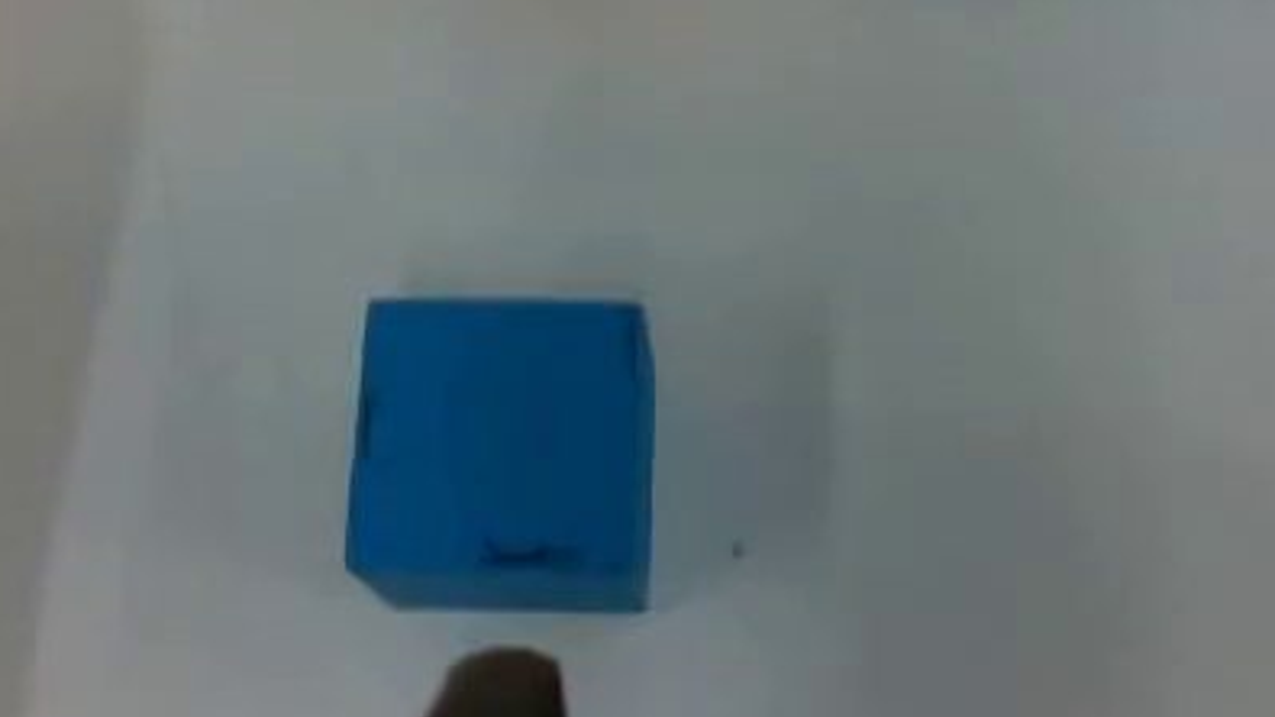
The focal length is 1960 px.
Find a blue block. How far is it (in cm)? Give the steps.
Position in the image: (508, 411)
Opposite edges: (355, 451), (649, 458)
Apparent size = √((649 - 355)² + (458 - 451)²) = 294 px
Real size ≈ 5.1 cm
Distance = focal length · real size / apparent size = 1960 · 5.1 / 294 = 34.0 cm
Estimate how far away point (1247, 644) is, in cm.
36.7
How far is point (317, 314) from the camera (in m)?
0.401
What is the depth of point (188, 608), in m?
0.381
